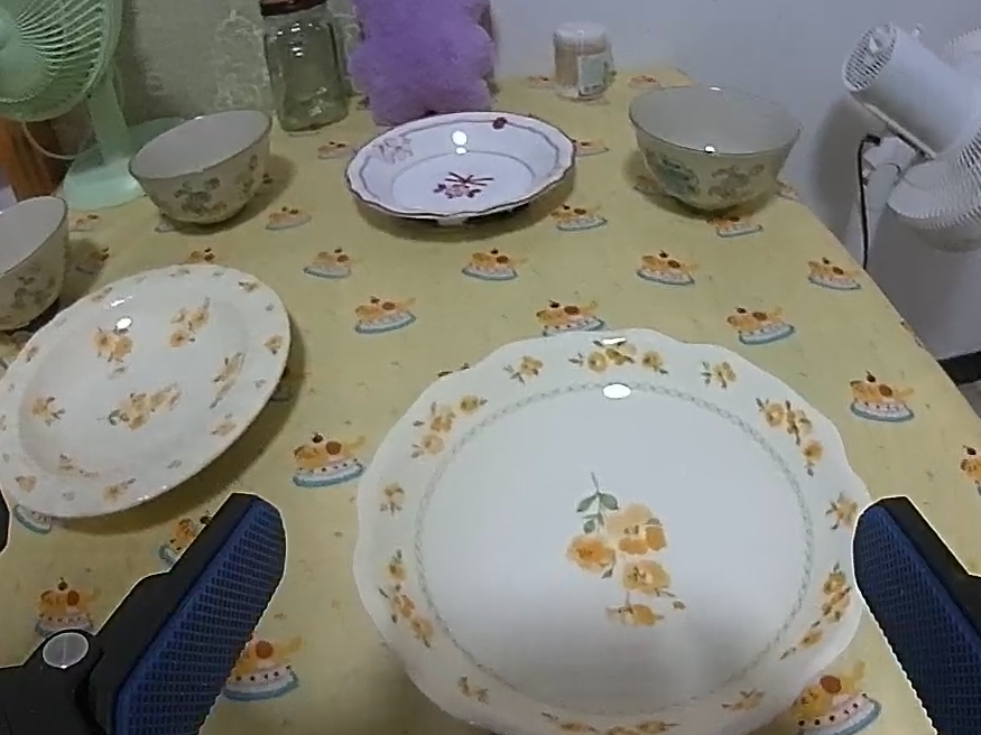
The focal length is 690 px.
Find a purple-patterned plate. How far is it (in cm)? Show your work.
Pixel: (461, 177)
Edge pixels: (352, 194), (571, 139)
Apparent span = √((571 - 352)² + (194 - 139)²) = 226 px
Physical span ≈ 17.7 cm
Depth = focal length × physical span / apparent span = 690 × 17.7 / 226 = 54.0 cm
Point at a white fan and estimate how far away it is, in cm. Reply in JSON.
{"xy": [965, 132], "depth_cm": 66.4}
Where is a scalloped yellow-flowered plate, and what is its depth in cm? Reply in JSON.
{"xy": [612, 541], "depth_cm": 28.8}
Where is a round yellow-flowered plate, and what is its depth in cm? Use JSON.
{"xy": [138, 387], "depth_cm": 36.3}
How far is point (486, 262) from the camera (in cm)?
46.4
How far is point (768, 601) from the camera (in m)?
0.255
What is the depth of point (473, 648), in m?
0.241
